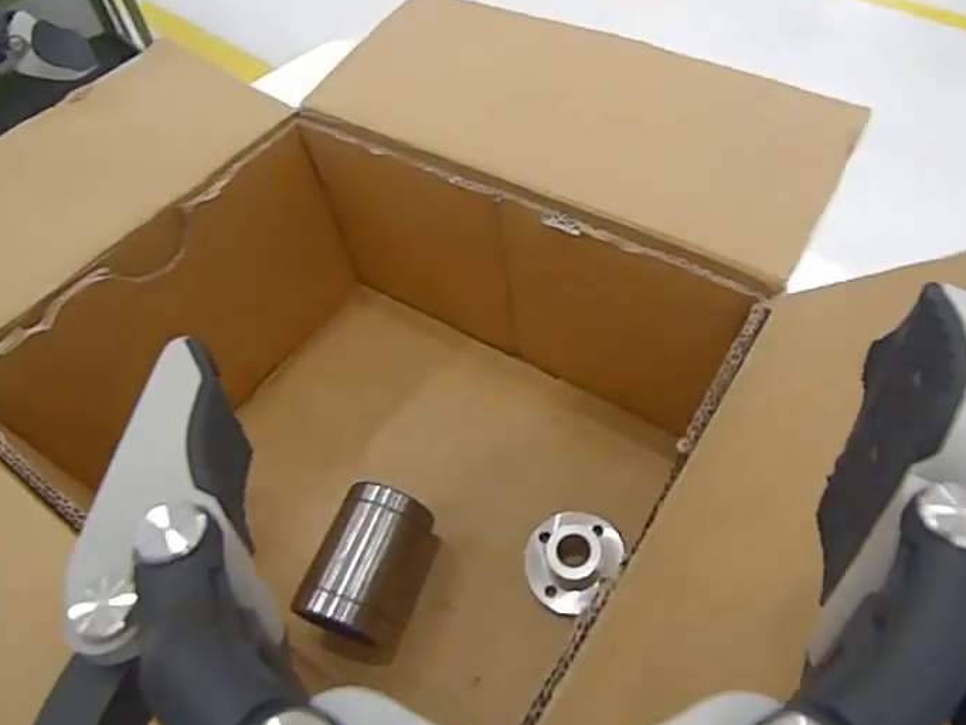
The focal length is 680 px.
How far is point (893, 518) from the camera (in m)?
0.08
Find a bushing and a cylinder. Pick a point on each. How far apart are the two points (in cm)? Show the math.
Bushing: at (574, 552), depth: about 38.1 cm
Cylinder: at (364, 558), depth: about 32.8 cm
Difference in the image plane: about 10.3 cm
Depth difference = 38.1 - 32.8 = 5.3 cm
Distance = sqrt(difference in the image plane^2 + depth difference^2) = sqrt(10.3^2 + 5.3^2) = 11.6 cm
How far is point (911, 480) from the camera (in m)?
0.08
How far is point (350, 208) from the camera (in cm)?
44.4
